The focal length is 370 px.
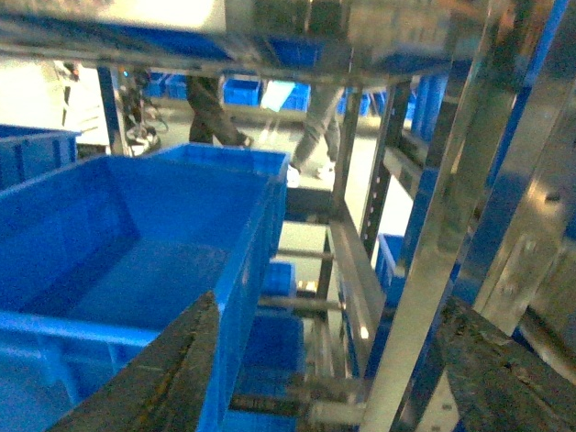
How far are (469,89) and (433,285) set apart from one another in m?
0.17

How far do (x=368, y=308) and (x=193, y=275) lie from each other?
12.20 inches

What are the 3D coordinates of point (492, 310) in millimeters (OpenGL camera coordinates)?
(213, -98, -374)

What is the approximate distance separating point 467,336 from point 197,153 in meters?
1.01

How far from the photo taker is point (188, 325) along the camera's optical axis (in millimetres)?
82

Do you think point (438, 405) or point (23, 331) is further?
point (438, 405)

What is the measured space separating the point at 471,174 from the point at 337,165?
0.74m

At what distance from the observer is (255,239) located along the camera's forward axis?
1.477ft

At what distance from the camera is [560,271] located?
1.147 ft

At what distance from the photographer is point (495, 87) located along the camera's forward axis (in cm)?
25.1

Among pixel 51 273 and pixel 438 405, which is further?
pixel 51 273

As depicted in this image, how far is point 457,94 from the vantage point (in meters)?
0.27

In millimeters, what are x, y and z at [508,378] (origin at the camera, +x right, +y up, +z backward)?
(43, -31, -69)

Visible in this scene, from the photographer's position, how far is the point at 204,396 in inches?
3.52

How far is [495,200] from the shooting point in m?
0.36

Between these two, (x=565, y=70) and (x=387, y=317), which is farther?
(x=387, y=317)

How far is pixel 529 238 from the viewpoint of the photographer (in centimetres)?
33.3

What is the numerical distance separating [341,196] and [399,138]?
0.23m

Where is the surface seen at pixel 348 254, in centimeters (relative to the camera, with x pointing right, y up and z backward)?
(14.3, -9.2, -85.8)

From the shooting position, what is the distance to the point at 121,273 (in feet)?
2.01

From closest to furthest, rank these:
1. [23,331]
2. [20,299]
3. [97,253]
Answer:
[23,331] → [20,299] → [97,253]

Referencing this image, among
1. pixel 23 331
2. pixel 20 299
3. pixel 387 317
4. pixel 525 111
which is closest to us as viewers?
pixel 23 331

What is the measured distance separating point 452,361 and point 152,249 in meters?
0.66
